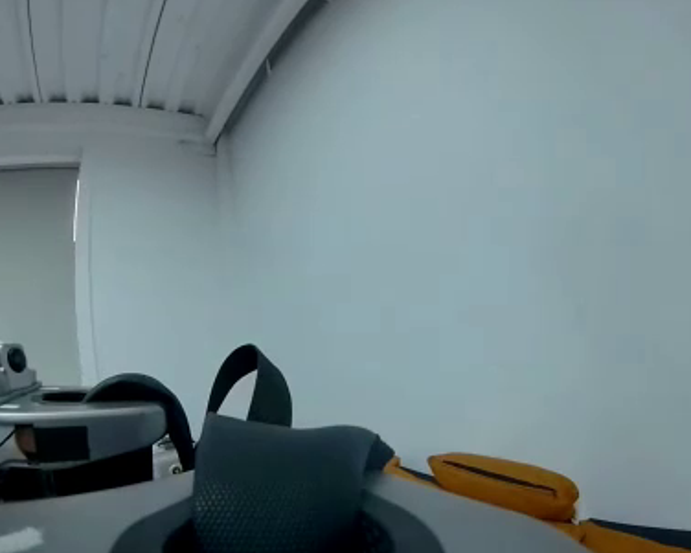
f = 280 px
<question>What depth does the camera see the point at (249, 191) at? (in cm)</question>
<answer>173.9 cm</answer>
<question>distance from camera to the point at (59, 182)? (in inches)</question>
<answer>54.3 in</answer>
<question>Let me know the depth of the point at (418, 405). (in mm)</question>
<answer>830 mm</answer>
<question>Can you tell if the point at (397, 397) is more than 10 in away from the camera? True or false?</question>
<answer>true</answer>
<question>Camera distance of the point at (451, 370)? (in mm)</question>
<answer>767 mm</answer>
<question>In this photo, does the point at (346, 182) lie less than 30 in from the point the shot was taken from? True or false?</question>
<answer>false</answer>
